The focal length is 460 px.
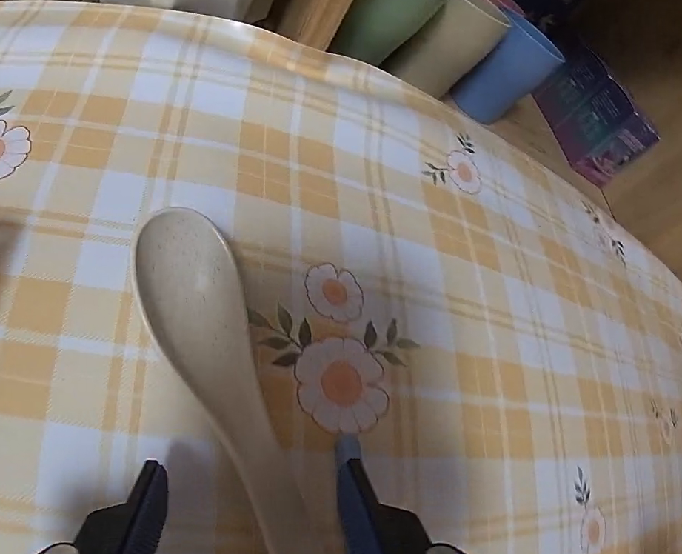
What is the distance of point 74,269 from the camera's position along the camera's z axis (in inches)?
5.44

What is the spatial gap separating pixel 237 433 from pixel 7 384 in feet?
0.245

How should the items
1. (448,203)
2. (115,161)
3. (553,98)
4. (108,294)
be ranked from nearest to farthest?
(108,294) → (115,161) → (448,203) → (553,98)

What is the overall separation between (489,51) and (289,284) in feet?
0.915

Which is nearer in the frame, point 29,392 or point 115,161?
point 29,392

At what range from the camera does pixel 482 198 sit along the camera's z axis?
0.925ft

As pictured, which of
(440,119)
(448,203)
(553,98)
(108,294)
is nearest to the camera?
(108,294)

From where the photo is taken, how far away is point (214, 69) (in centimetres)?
21.8

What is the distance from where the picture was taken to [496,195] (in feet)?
0.963

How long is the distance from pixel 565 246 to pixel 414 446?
224 millimetres

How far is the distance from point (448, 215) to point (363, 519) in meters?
0.192

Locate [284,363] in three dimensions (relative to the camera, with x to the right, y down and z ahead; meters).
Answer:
(-0.020, 0.030, 0.159)

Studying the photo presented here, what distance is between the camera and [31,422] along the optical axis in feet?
0.352

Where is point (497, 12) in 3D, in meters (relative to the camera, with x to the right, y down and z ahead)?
(0.135, -0.215, 0.310)

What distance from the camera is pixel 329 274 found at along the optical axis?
0.189 m

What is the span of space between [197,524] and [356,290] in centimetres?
11.2

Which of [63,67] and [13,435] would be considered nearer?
[13,435]

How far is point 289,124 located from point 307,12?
0.079 m

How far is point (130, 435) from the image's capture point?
0.396ft

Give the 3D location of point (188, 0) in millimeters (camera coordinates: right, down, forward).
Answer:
(-81, -174, 232)

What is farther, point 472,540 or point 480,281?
point 480,281

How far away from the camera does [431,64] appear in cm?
32.9

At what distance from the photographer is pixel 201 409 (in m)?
0.136
